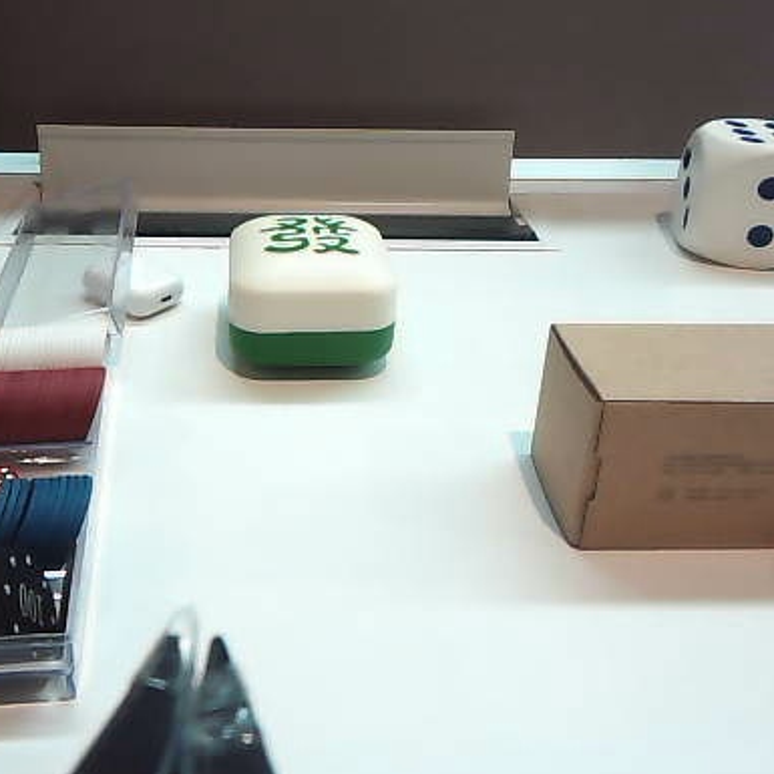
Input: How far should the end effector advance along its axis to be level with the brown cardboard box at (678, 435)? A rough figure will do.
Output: 21 cm
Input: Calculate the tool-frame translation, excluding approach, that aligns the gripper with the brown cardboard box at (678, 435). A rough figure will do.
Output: 15 cm right, 12 cm down
